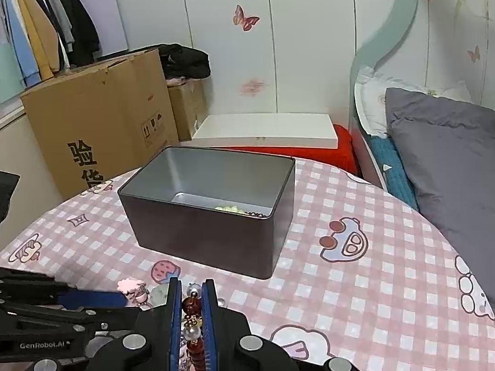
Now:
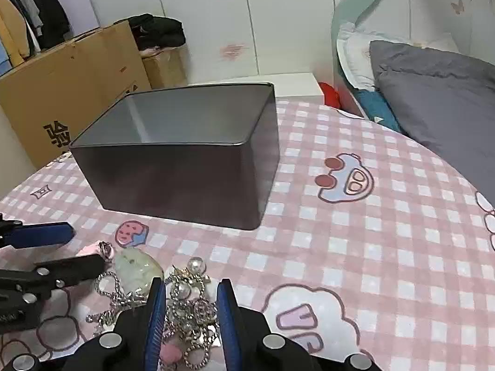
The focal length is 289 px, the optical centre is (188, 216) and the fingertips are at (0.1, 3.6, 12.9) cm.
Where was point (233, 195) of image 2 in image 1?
[252, 250]
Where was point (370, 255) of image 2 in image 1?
[355, 307]
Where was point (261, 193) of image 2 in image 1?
[275, 249]
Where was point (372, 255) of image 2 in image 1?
[357, 307]
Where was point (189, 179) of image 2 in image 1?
[220, 236]
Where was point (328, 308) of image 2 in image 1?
[317, 346]
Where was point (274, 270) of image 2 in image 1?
[279, 313]
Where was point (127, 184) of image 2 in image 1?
[162, 229]
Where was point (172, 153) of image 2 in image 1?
[206, 214]
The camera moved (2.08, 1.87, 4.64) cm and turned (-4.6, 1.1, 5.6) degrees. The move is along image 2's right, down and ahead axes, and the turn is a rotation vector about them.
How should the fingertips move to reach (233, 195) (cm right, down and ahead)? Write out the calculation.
Same point in image 1: (252, 250)
Lens distortion: too large to triangulate
Estimated depth ≈ 17.3 cm
Right of the camera = (x − centre x) × depth ÷ focal length = (233 − 188) × 17.3 ÷ 289 = 2.7 cm
Down from the camera = (y − centre y) × depth ÷ focal length = (195 − 216) × 17.3 ÷ 289 = -1.3 cm
Offset = (right, down, depth) − fingertips = (2.7, -1.3, 17.3) − (0.1, 3.6, 12.9) = (2.6, -4.9, 4.4) cm
Would the fingertips close on that exact spot? no
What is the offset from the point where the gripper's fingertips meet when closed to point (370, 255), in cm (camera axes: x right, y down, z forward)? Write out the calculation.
Same point in image 1: (355, 307)
Lens distortion: too large to triangulate
Estimated depth ≈ 15.1 cm
Right of the camera ≈ 11.2 cm
Down from the camera ≈ 2.4 cm
Offset = (right, down, depth) − fingertips = (11.2, 2.4, 15.1) − (0.1, 3.6, 12.9) = (11.1, -1.2, 2.2) cm
Would the fingertips close on that exact spot? no
